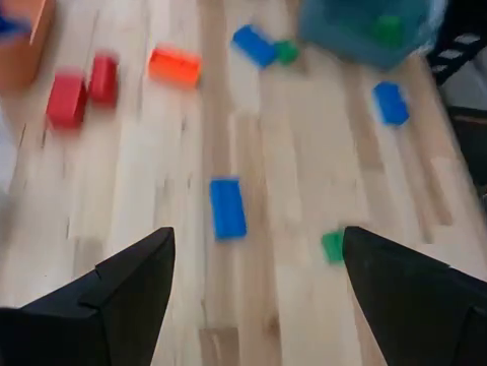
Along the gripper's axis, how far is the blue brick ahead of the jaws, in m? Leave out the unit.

0.229

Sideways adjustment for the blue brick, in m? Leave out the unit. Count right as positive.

-0.012

